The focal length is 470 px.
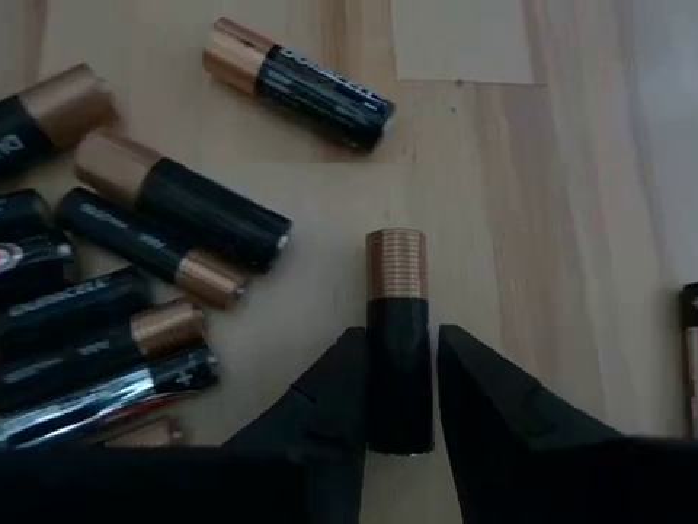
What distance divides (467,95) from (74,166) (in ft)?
0.334

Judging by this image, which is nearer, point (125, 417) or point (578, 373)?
point (125, 417)

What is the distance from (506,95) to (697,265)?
0.071 m

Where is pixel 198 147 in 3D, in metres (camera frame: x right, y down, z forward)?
(-0.038, -0.029, 0.119)

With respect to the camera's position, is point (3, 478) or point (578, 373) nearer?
point (3, 478)

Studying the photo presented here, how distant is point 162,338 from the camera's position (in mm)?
99

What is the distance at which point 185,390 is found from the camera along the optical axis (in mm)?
98

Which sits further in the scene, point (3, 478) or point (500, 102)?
point (500, 102)

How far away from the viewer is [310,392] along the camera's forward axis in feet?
0.238

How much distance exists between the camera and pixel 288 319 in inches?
4.37

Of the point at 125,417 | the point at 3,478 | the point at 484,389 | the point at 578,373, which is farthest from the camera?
the point at 578,373

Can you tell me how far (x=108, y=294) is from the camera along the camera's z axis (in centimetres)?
9.9

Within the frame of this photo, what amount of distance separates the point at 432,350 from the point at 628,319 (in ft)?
0.179

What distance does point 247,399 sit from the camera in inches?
4.15

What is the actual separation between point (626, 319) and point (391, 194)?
6.9 centimetres

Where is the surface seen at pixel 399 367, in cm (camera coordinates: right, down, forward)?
(1.0, 2.2, 9.9)

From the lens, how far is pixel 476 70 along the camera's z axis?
0.449ft

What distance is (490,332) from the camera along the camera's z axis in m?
0.118

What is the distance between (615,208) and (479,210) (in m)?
0.040

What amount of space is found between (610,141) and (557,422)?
0.344 feet

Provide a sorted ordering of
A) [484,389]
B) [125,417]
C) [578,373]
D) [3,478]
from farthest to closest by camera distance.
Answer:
[578,373] > [125,417] > [484,389] > [3,478]

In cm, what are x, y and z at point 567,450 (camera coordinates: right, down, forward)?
(2.4, 2.1, 5.3)

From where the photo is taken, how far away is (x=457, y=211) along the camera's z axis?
4.90 inches
